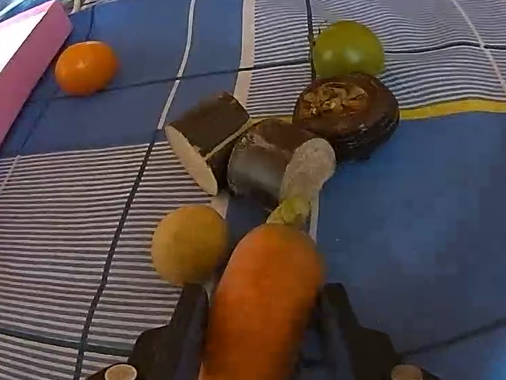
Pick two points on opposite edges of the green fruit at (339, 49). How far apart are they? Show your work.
True span ≈ 3.2 cm
Opposite edges: (312, 50), (383, 48)
Apparent span = √((383 - 312)² + (50 - 48)²) = 71 px
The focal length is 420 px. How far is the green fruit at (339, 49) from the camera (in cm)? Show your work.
Depth = focal length × true span / apparent span = 420 × 3.2 / 71 = 18.9 cm
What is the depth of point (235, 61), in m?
0.226
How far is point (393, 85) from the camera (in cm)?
18.7
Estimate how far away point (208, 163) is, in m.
0.147
